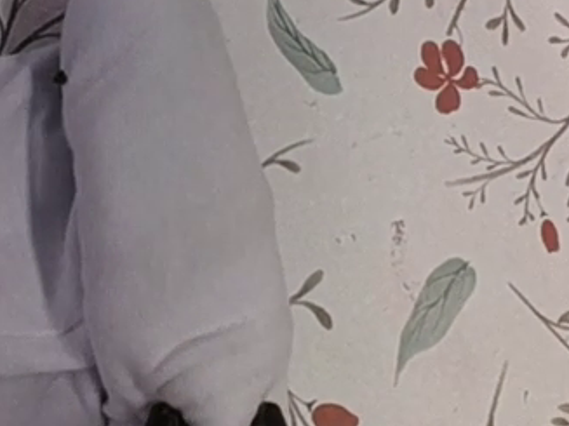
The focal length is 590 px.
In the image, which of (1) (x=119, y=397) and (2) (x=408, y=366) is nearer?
(1) (x=119, y=397)

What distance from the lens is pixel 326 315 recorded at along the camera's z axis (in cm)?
12.7

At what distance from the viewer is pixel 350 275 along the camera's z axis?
0.424 feet

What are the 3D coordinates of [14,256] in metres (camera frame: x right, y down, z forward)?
(-0.053, 0.010, 0.109)

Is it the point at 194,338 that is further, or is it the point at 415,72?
the point at 415,72

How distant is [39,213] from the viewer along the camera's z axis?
113mm

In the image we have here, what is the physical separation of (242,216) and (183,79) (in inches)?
1.12

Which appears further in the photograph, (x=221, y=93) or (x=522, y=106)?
(x=522, y=106)

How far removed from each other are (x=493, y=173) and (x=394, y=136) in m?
0.028

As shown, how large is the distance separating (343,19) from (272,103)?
29 millimetres

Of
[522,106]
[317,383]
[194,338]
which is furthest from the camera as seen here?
[522,106]

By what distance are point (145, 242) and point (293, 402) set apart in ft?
0.163

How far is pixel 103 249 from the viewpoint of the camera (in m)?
0.099

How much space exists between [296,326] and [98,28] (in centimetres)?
7.4

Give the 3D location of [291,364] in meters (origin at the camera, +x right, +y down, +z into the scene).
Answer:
(0.002, 0.032, 0.124)

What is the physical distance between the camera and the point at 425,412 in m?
0.129

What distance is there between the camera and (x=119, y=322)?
0.096m

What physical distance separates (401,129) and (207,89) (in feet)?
0.162

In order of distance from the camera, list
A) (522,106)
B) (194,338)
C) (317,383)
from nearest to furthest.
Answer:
(194,338) → (317,383) → (522,106)

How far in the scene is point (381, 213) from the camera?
13.3 cm

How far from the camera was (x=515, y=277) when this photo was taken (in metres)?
0.138

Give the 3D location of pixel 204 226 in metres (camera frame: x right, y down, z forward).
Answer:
(-0.014, 0.003, 0.104)

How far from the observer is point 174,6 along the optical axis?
0.114 m
